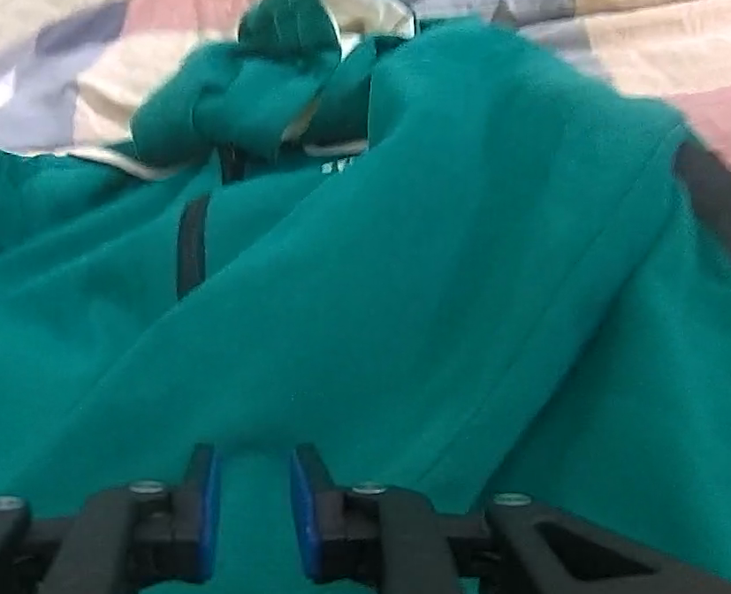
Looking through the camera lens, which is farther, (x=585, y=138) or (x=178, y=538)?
(x=585, y=138)

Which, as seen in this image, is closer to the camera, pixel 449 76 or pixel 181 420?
pixel 181 420

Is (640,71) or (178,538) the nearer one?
(178,538)

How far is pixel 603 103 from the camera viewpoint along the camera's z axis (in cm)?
28.4

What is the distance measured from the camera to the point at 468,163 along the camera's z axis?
0.304 meters

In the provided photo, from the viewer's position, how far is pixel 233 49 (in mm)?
463

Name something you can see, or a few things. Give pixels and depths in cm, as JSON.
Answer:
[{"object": "green hoodie", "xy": [416, 304], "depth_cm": 25.8}]

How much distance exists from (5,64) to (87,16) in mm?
155

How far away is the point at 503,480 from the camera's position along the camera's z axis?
7.84 inches

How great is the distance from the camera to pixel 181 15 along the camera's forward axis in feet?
2.278

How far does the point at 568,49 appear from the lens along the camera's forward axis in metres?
0.496

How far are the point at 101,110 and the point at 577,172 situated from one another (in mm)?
580

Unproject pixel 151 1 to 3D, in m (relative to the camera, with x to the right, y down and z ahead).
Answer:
(-0.250, -0.366, 0.723)

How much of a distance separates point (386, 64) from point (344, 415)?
23.6cm

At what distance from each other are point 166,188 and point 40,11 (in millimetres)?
773

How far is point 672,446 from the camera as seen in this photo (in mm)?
169

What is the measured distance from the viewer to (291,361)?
247mm

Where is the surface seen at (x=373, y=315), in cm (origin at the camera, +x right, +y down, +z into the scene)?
(0.3, 0.7, 25.6)
